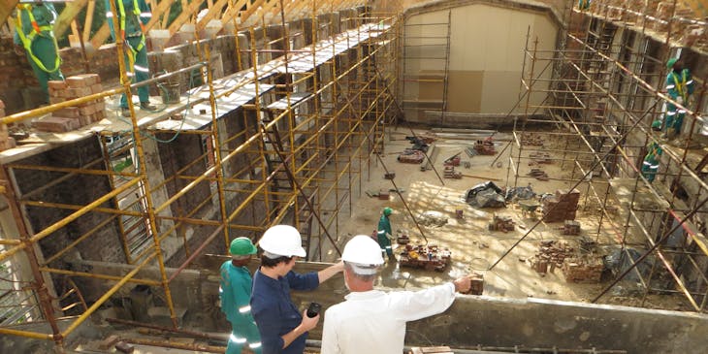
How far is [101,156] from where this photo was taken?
6.39 metres

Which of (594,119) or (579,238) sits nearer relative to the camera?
(579,238)

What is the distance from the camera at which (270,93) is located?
33.4 ft

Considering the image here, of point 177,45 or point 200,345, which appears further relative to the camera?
point 177,45

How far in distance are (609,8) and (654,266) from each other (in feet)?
27.8

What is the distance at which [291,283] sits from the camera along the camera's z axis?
4.04 m

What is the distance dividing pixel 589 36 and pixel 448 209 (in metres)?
9.51

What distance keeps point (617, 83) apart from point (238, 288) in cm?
1367

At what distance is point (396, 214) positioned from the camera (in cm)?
1247

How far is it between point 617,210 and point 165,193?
10679 millimetres

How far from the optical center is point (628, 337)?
548cm

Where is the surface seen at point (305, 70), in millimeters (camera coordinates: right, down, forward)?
(-980, -2178, 9578)

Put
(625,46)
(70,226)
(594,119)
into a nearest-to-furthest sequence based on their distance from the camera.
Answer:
(70,226) → (625,46) → (594,119)

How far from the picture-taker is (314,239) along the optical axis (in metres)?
11.0

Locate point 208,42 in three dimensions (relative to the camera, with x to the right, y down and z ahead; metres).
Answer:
(-2.70, -2.50, 8.69)

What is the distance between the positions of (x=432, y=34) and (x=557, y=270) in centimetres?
1217

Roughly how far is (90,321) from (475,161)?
523 inches

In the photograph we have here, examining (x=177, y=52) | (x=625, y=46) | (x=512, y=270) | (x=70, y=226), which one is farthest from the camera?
(x=625, y=46)

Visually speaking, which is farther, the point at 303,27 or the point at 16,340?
the point at 303,27

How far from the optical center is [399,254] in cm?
1049

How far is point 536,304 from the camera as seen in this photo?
215 inches

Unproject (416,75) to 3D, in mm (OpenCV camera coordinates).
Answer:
(2654, -4321, 19906)

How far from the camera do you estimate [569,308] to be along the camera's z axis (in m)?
5.41
